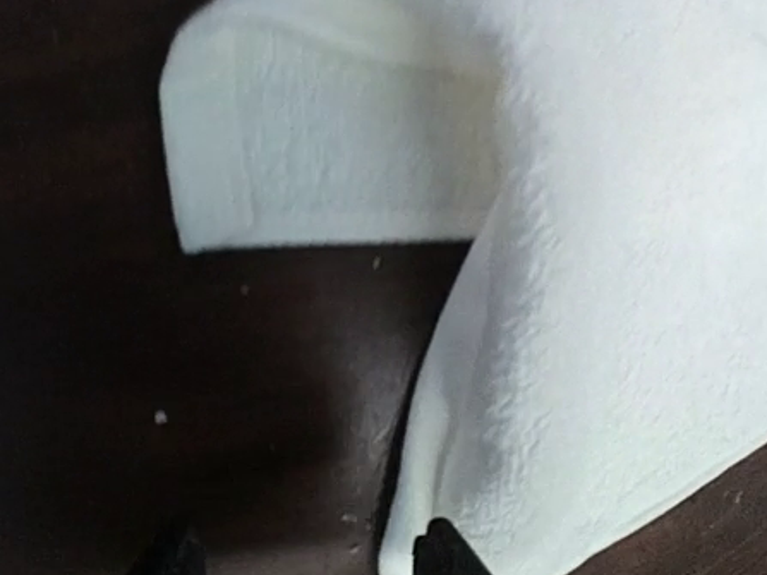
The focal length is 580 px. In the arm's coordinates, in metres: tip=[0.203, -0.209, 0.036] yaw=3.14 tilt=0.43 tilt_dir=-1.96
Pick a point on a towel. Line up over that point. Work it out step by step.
Towel: at (591, 91)
Going straight down, the gripper lands at: (287, 484)
Gap right in the picture ~ 0.071 m
Gap up in the picture ~ 0.089 m
Picture right, in the arm's axes = (cos(yaw), sin(yaw)) = (cos(3.14), sin(3.14)) = (-1.000, 0.002)
Picture up, in the arm's axes = (-sin(yaw), cos(yaw)) = (-0.002, -1.000)
Move = gap right * picture right + gap up * picture up = 0.071 * (-1.000, 0.002) + 0.089 * (-0.002, -1.000) = (-0.071, -0.089) m
Target = tip + move = (0.203, -0.209) + (-0.071, -0.089) = (0.132, -0.298) m
Distance to move = sqrt((-0.071)**2 + (-0.089)**2) = 0.114 m
Lined up already (within 0.02 m)? 0.114 >= 0.02, so no
